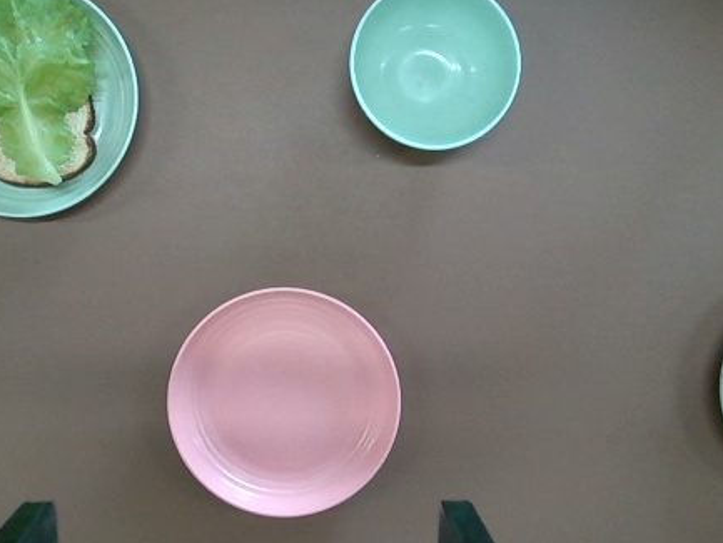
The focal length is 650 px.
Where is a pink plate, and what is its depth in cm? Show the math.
Position in the image: (283, 393)
Edge pixels: (169, 401), (399, 401)
Apparent span = 399 - 169 = 230 px
Physical span ≈ 19.7 cm
Depth = focal length · physical span / apparent span = 650 · 19.7 / 230 = 55.7 cm
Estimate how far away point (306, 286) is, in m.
0.57
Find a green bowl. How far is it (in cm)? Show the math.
Position in the image: (436, 62)
Edge pixels: (349, 63), (520, 63)
Apparent span = 520 - 349 = 171 px
Physical span ≈ 13.6 cm
Depth = focal length · physical span / apparent span = 650 · 13.6 / 171 = 51.7 cm
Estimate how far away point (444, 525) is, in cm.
14.2
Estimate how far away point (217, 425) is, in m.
0.57
